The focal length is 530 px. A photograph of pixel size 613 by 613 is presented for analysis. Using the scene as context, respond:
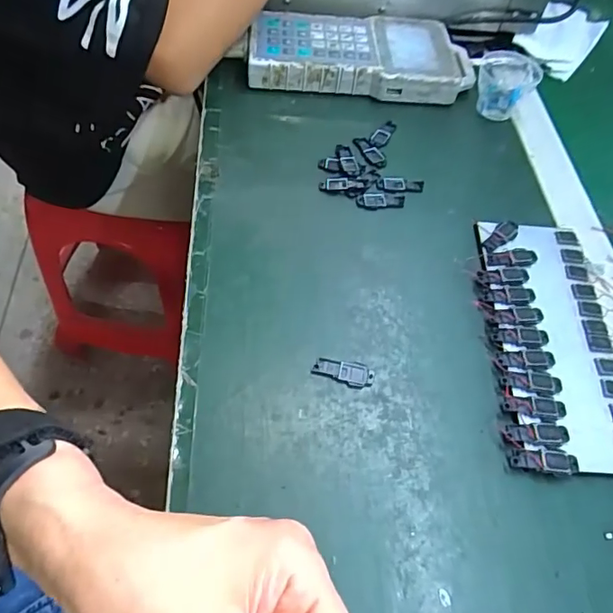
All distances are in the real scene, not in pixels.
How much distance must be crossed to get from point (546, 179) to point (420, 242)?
0.153m

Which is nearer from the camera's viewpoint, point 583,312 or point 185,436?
point 185,436

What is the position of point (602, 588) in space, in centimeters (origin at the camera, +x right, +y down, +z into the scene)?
(16.2, 15.4, 28.8)

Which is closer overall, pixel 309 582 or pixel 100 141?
pixel 309 582

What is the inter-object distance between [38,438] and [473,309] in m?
0.288

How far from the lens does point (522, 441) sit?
0.325m

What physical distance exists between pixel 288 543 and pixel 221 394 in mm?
144

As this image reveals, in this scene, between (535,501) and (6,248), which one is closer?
(535,501)

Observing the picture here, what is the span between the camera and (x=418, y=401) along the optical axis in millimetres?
341

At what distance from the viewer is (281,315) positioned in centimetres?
37.3

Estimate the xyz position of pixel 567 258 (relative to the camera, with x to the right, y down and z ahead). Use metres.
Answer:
(0.206, -0.038, 0.416)

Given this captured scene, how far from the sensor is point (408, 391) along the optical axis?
0.346 metres

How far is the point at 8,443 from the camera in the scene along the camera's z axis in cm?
21.5

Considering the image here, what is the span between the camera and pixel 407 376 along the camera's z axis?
1.155 feet

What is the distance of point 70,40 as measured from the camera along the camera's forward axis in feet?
1.432

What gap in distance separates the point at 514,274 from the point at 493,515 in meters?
0.178

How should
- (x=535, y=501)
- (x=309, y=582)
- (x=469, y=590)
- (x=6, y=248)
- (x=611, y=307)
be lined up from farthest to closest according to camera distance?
1. (x=6, y=248)
2. (x=611, y=307)
3. (x=535, y=501)
4. (x=469, y=590)
5. (x=309, y=582)

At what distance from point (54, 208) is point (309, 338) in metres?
0.613

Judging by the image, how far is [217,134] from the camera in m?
0.469

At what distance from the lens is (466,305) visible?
38.3cm

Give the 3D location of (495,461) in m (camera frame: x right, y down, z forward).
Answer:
(0.117, 0.096, 0.327)

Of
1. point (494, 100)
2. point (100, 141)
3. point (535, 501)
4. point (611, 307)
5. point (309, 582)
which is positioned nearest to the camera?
point (309, 582)

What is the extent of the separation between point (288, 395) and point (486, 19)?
0.482 m
